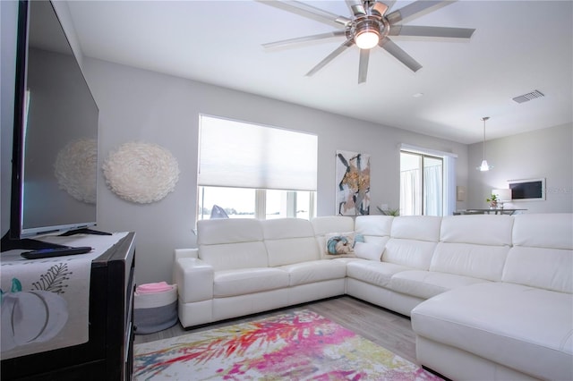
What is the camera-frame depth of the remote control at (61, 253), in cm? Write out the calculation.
Edge pixels: (21, 256), (92, 248)
Actual size parallel to the image plane ≈ 22.3 cm
Apparent size = √((92 - 21)² + (256 - 248)²) = 71 px
Focal length ≈ 270 px
Distance = focal length × actual size / apparent size = 270 × 22.3 / 71 = 84.8 cm
